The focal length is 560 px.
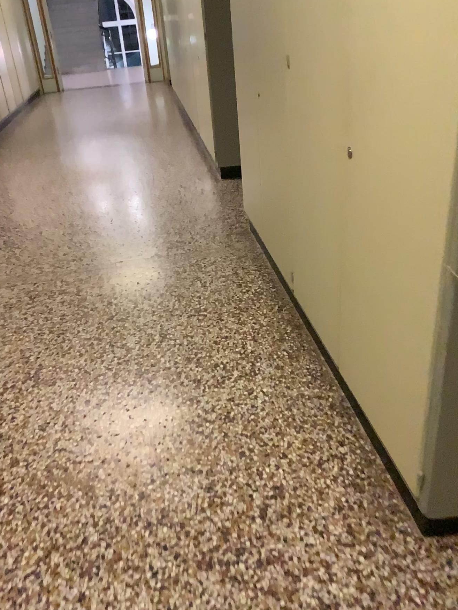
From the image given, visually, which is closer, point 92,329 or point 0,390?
point 0,390

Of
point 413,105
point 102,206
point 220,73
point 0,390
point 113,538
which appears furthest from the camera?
point 102,206

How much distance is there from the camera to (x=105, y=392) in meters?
2.31

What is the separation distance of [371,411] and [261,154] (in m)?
1.49

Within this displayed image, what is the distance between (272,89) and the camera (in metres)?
2.41

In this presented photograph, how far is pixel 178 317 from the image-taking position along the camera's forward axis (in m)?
2.83

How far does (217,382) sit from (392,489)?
0.84 meters

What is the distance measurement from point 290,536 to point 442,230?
0.98m

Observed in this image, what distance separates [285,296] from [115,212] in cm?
203

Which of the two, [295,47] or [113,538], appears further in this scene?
[295,47]

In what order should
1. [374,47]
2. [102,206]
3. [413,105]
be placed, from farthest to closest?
[102,206] → [374,47] → [413,105]

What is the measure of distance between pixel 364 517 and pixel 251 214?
1.91 m

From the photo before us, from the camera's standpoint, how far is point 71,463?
1958 millimetres

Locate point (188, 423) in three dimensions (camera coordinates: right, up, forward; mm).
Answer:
(-152, -450, 2099)

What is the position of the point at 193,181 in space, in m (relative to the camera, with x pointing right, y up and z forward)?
(-0.31, 1.09, 4.89)

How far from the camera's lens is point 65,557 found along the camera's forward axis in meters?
1.62

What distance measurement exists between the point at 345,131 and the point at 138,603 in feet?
4.72

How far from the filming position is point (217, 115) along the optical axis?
3.70m

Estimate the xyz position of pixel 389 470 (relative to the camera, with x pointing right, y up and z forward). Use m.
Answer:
(0.49, -0.51, 1.71)

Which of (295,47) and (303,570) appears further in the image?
(295,47)

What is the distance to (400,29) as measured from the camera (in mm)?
1204

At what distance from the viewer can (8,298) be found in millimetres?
3218

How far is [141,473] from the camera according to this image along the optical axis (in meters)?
1.89
